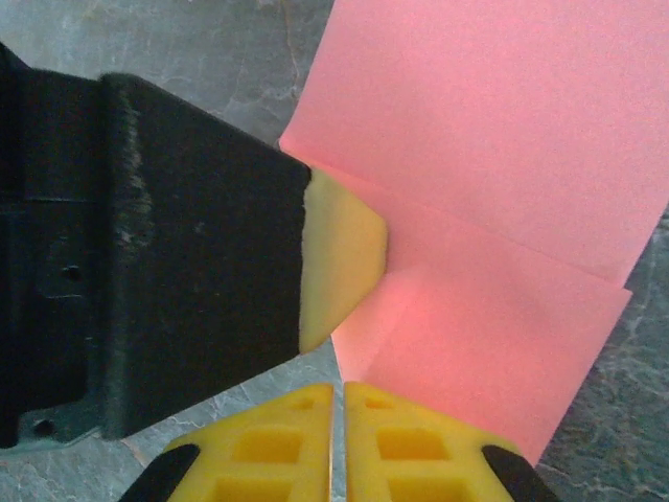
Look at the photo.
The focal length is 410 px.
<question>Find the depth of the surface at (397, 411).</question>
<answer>~75 millimeters</answer>
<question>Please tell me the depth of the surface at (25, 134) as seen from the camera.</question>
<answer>~61 millimeters</answer>
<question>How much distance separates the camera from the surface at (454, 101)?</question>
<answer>~101 millimeters</answer>
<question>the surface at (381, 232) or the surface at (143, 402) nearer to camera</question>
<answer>the surface at (143, 402)</answer>
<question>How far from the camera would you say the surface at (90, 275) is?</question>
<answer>~68 millimeters</answer>
